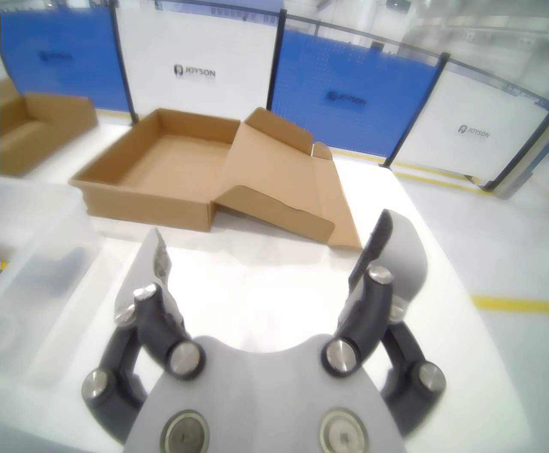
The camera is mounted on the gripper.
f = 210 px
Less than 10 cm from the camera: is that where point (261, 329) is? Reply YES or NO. NO
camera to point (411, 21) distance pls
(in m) 1.604
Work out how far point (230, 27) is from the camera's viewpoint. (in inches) 67.7
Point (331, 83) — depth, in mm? 1941
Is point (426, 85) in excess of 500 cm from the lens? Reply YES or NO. NO
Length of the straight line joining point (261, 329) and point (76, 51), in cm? 310.1
